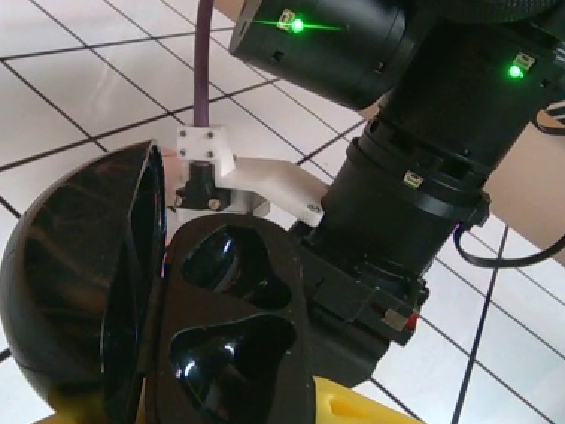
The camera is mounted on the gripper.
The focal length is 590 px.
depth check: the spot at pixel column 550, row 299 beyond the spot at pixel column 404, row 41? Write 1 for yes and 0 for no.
1
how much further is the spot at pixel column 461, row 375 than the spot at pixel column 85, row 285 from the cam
37 cm farther.
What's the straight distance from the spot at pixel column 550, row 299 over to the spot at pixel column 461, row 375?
23 cm or so.
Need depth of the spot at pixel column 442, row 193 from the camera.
The camera is 25 cm from the spot at pixel column 442, row 193.
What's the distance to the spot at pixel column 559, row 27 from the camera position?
Close to 21 cm.
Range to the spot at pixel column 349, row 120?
70 cm from the camera.
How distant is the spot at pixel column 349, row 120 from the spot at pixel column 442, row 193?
That's roughly 46 cm.
